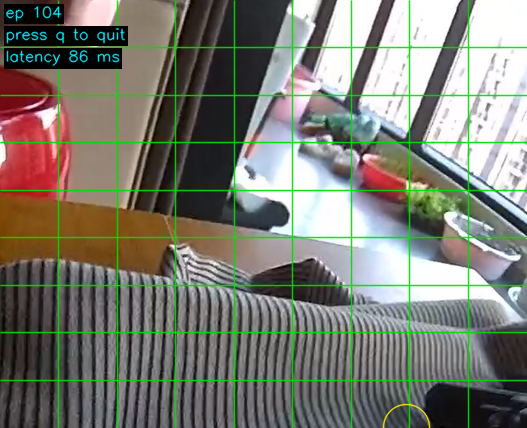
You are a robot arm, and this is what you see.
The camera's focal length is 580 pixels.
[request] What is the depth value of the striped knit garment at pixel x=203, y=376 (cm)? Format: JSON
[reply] {"estimate_cm": 16.8}
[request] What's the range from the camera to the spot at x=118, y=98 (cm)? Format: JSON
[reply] {"estimate_cm": 69.7}
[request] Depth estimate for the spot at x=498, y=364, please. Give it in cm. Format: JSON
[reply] {"estimate_cm": 25.3}
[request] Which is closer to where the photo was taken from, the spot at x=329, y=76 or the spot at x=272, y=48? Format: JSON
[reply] {"estimate": "spot at x=272, y=48"}
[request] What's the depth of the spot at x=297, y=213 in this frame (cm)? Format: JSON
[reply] {"estimate_cm": 206.1}
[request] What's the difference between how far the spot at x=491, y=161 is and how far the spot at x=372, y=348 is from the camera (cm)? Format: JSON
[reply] {"estimate_cm": 235.8}
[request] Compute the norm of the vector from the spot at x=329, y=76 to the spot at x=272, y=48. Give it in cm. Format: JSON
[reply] {"estimate_cm": 255.7}
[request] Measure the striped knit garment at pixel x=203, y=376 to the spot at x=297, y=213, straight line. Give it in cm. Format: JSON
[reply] {"estimate_cm": 189.8}
